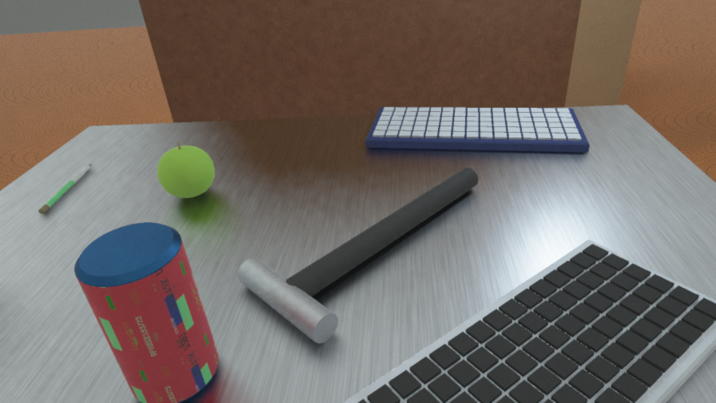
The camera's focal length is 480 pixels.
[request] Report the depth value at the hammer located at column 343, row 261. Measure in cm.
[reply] Approximately 45 cm
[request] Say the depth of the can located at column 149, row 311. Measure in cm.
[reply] Approximately 31 cm
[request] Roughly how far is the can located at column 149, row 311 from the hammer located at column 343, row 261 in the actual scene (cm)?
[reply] Approximately 19 cm
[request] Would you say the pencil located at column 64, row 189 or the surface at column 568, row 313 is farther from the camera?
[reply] The pencil located at column 64, row 189
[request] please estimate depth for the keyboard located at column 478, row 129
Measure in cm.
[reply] Approximately 69 cm
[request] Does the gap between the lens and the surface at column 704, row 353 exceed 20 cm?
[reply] Yes
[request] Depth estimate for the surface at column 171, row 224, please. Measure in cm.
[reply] Approximately 56 cm
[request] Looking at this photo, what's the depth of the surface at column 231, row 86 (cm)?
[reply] Approximately 114 cm
